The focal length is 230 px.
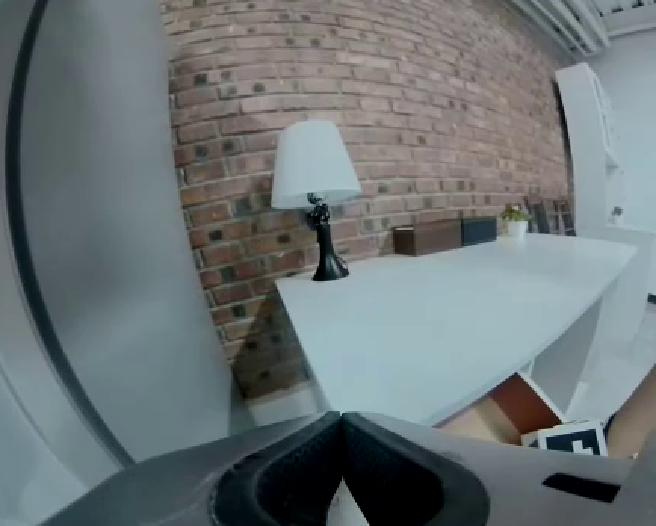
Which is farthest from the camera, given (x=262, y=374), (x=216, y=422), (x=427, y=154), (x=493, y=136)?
(x=493, y=136)

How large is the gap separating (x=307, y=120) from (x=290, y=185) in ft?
1.062

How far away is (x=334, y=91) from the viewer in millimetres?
657

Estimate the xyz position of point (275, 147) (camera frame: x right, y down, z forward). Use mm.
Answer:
(-147, -331, 629)

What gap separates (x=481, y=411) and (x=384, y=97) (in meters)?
0.928

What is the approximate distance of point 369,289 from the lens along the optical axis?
0.438m

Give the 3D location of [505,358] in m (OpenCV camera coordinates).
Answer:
(0.171, 0.086, 0.172)

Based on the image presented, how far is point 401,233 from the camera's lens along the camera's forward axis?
716mm

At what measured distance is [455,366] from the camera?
17.9cm

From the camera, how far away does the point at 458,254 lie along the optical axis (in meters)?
0.631

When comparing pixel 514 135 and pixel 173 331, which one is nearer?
pixel 173 331

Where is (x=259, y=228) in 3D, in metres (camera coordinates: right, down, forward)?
(-0.193, -0.098, 0.639)

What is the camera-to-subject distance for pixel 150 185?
0.326 metres

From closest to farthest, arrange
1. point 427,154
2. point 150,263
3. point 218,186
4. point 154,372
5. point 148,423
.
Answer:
1. point 148,423
2. point 154,372
3. point 150,263
4. point 218,186
5. point 427,154

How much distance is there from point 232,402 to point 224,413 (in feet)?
0.351

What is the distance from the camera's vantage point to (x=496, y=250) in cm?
62.8

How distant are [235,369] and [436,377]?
664 millimetres

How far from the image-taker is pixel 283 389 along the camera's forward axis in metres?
0.707

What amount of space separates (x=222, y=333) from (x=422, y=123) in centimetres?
98.4

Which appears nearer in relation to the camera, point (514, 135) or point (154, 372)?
point (154, 372)

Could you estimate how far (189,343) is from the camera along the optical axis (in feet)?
1.136

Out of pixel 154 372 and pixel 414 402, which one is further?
pixel 154 372

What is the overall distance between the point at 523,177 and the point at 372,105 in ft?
3.015
